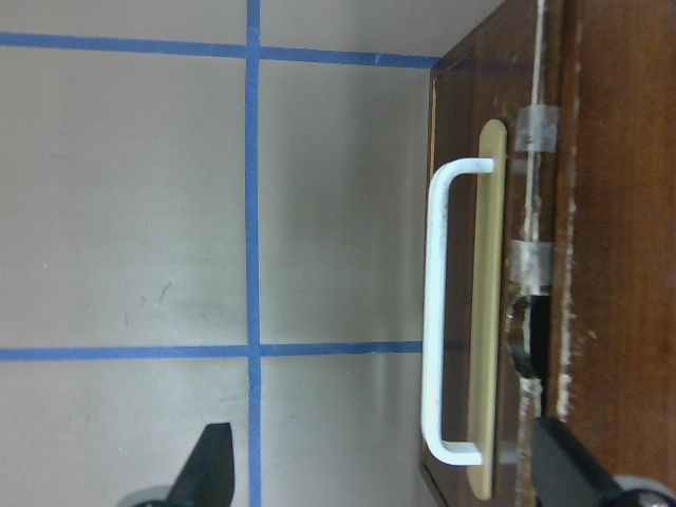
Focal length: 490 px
Operator: Can you see whether the point at (101,464) or the whitish handle near (433,318) is farther from the camera?
Robot: point at (101,464)
Operator: Report the depth value at the point at (487,201). I need it in inches. Leave out the unit.
Robot: 10.1
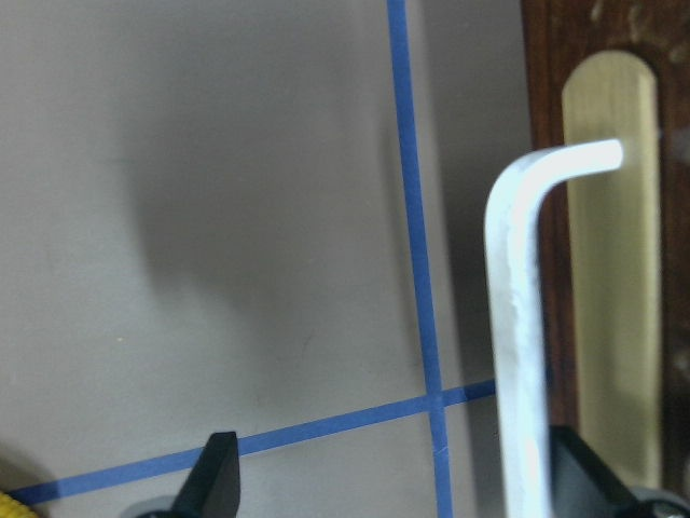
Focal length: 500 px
Operator: Can you see whether the whitish handle near (519,324) or the point at (391,173) is farther from the camera?
Robot: point at (391,173)
Operator: Report the depth value at the point at (177,372). I need it in inches. Leave out the unit.
Robot: 10.0
